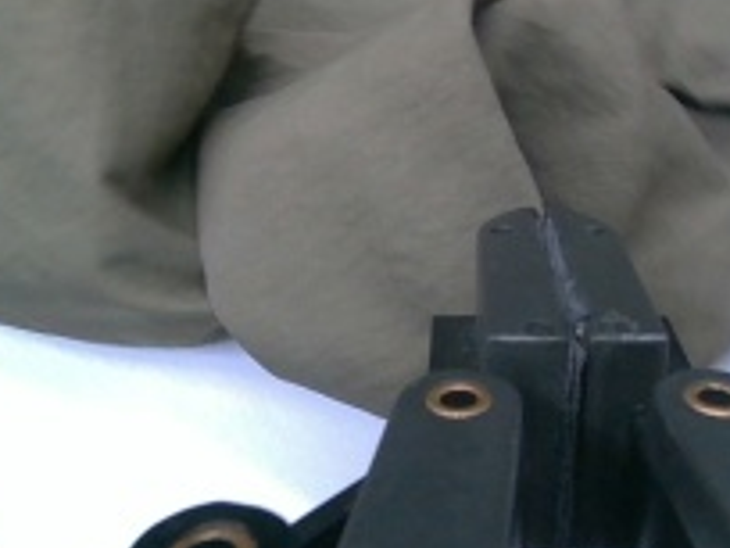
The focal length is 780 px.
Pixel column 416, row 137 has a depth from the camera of 14 centimeters.
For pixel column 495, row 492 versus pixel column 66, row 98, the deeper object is pixel column 66, row 98.
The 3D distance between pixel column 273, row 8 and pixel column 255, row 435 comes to 11 centimeters.
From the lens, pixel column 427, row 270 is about 14 centimeters away.
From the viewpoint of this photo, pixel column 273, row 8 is 21 centimeters away.
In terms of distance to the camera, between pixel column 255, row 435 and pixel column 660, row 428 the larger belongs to pixel column 255, row 435.
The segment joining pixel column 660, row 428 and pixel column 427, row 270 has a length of 7 centimeters.
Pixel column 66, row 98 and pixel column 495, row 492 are 13 centimeters apart.
